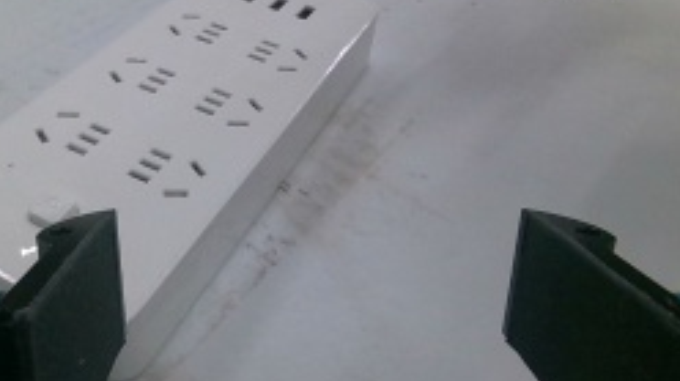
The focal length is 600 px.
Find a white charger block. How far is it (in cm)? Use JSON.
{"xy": [163, 138], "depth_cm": 20.7}
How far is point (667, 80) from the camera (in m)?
0.319
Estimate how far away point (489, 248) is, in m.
0.227
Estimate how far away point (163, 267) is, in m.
0.170
